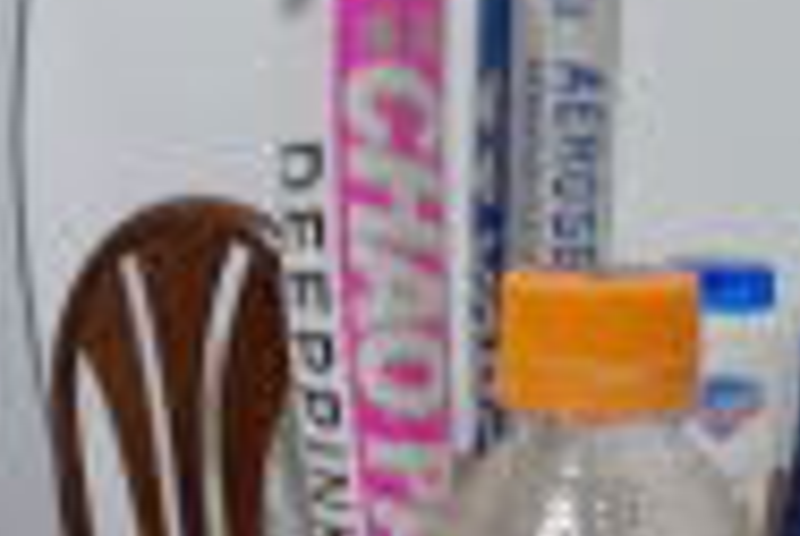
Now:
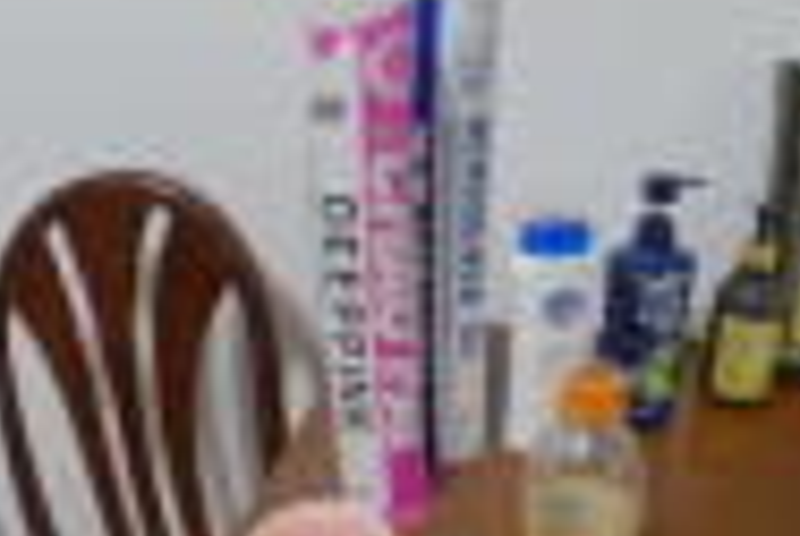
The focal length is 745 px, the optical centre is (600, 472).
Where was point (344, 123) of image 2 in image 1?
[311, 19]
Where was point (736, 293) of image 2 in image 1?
out of view
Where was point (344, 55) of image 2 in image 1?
out of view
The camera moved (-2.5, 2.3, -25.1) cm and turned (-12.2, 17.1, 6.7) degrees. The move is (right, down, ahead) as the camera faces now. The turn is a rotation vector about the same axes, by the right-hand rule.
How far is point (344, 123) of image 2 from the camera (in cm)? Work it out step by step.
In image 1: (311, 19)
Lens distortion: too large to triangulate
Estimated depth ≈ 38.6 cm
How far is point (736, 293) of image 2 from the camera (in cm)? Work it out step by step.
In image 1: out of view, so can't triangulate
Estimated depth ≈ 70.0 cm
